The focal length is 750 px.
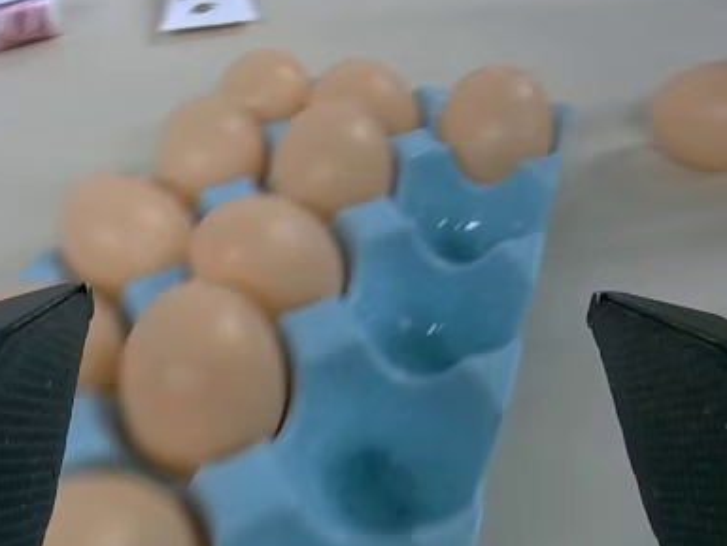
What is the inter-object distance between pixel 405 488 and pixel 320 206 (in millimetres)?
95

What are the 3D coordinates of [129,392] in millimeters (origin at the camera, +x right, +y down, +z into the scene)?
(-55, 28, 170)

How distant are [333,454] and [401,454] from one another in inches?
0.65

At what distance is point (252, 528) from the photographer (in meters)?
0.15

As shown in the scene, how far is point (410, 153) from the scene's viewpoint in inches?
9.50

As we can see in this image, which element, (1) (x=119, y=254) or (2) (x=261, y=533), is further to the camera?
(1) (x=119, y=254)

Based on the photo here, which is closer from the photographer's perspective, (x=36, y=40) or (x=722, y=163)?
(x=722, y=163)

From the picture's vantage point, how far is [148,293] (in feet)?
0.67

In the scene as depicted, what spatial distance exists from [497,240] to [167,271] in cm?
10.0

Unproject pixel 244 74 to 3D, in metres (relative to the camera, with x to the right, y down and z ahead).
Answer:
(-0.045, -0.076, 0.280)

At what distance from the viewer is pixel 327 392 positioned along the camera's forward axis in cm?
18.1

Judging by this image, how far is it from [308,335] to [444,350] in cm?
4.2

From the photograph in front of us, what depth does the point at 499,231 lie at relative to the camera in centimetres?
23.5

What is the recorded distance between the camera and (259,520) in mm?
150

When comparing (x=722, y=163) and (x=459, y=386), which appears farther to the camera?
(x=722, y=163)

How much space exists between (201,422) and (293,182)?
98 millimetres

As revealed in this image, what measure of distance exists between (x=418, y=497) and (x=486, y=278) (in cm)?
7.0

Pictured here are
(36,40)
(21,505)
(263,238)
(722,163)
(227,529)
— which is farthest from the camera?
(36,40)

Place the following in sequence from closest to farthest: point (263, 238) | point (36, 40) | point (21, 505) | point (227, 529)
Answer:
point (21, 505) < point (227, 529) < point (263, 238) < point (36, 40)

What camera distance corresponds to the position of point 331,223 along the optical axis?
23.2 centimetres

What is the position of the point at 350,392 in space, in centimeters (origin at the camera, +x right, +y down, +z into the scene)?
(-0.4, 2.9, 18.4)

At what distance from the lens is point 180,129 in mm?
253

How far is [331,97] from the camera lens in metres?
0.28
